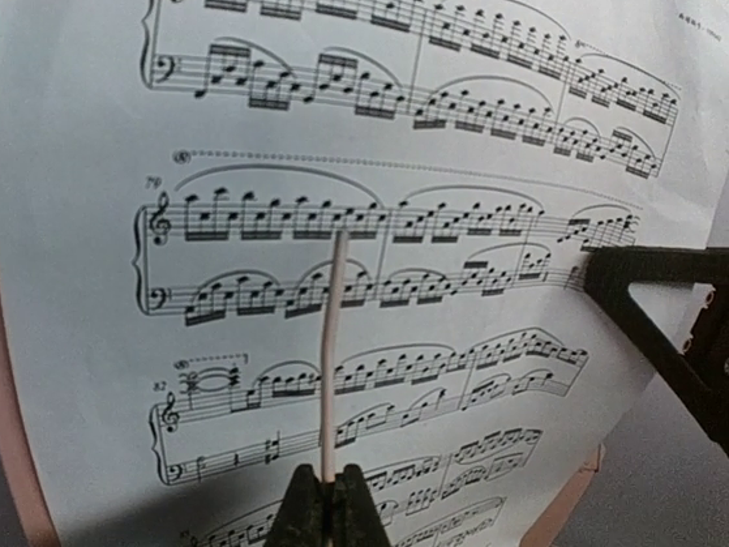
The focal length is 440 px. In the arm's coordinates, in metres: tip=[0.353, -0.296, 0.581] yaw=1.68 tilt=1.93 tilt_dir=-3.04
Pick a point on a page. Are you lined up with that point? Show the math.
Page: pixel (416, 180)
Going straight down, the gripper lands at: (327, 485)
Offset right in the picture ≈ 0.021 m
Offset up in the picture ≈ 0.007 m
Picture right, in the arm's axes = (cos(yaw), sin(yaw)) = (cos(1.68), sin(1.68)) = (-0.109, 0.994)
Picture up, in the arm's axes = (-sin(yaw), cos(yaw)) = (-0.994, -0.109)
Move = offset right * picture right + offset up * picture up = 0.021 * (-0.109, 0.994) + 0.007 * (-0.994, -0.109) = (-0.009, 0.020) m
Target = tip + move = (0.353, -0.296) + (-0.009, 0.020) = (0.344, -0.276) m
Distance to move = sqrt((-0.009)^2 + 0.020^2) = 0.022 m
Lined up (within 0.02 m)? 0.022 >= 0.02, so no
